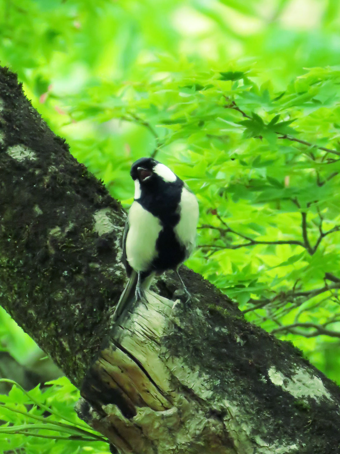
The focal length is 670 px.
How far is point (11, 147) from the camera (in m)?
0.485
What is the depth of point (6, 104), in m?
0.503
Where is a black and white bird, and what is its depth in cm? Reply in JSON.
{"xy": [156, 228], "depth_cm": 46.7}
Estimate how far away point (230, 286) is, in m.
0.531
